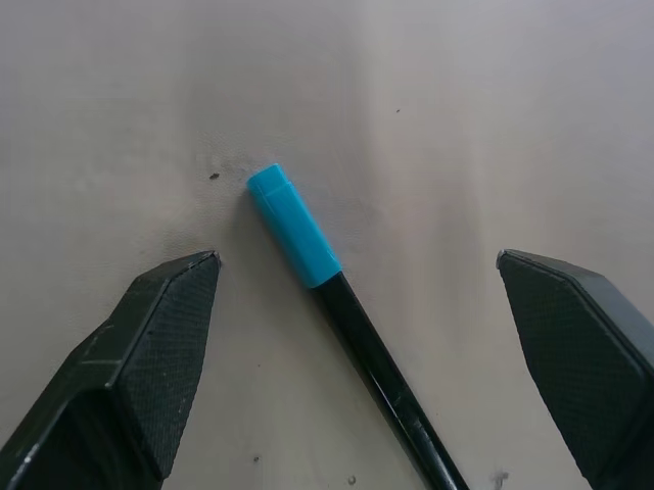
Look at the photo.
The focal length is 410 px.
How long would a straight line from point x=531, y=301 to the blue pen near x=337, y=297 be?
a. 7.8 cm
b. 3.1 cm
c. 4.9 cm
c
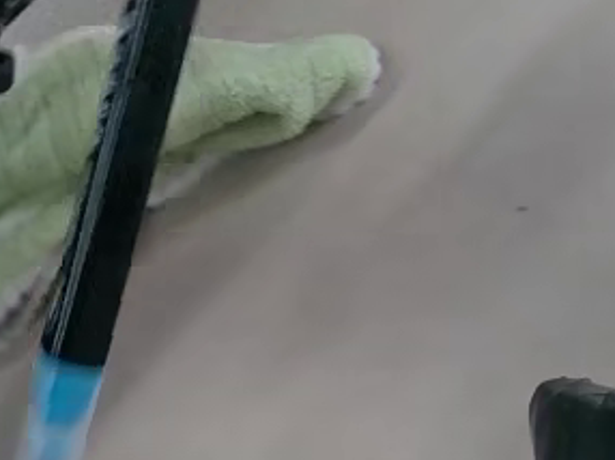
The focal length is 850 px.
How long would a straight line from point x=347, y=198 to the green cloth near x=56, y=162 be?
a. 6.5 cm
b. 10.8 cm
b
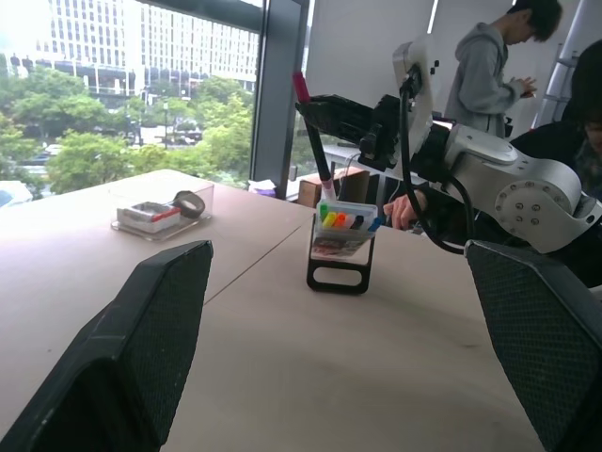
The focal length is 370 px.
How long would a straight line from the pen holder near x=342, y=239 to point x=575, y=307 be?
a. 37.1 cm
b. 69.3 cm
a
